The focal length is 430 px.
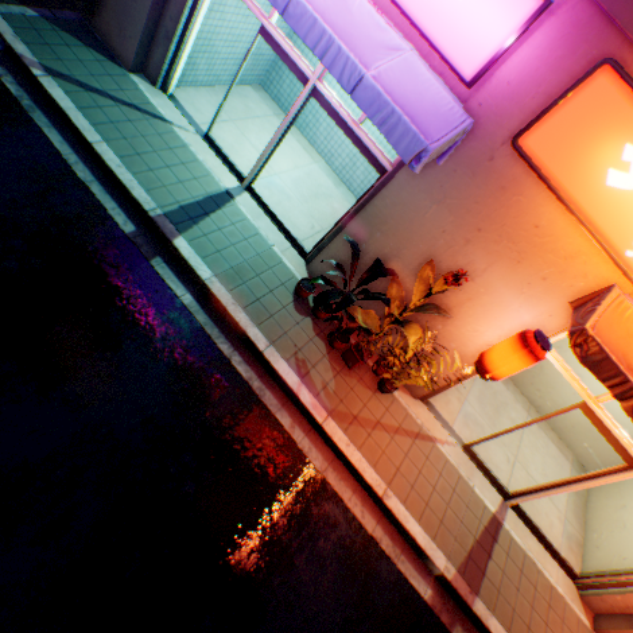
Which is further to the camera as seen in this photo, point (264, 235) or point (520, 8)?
point (264, 235)

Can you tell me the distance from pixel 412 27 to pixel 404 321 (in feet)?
12.9

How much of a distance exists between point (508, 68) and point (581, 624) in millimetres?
8835

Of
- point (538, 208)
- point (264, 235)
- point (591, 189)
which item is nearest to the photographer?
point (591, 189)

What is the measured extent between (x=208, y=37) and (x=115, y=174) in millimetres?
3404

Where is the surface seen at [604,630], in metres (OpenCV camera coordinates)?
(4.87, 5.29, 7.47)

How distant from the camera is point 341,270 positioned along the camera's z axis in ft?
22.4

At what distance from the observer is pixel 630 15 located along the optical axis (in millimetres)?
3923

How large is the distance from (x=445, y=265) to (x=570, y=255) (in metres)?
1.66

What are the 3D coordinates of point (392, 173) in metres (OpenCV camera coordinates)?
(1.14, -2.16, 6.31)

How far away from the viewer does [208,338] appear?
6.33 metres

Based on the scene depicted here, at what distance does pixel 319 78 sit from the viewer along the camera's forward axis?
6.35 meters

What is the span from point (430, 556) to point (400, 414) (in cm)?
211

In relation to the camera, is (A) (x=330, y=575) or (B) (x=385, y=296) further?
(B) (x=385, y=296)

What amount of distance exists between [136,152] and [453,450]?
7.44 m

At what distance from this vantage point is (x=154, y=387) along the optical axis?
5.57 metres

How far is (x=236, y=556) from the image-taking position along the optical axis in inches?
204

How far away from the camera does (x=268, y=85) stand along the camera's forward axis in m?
10.1

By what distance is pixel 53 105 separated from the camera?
666 cm

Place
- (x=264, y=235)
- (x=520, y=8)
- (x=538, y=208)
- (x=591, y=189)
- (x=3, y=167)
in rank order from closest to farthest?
1. (x=520, y=8)
2. (x=591, y=189)
3. (x=538, y=208)
4. (x=3, y=167)
5. (x=264, y=235)

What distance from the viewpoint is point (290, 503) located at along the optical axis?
585cm

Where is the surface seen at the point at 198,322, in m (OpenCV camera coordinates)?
(-1.72, 0.07, 6.37)

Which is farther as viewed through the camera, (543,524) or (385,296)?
(543,524)
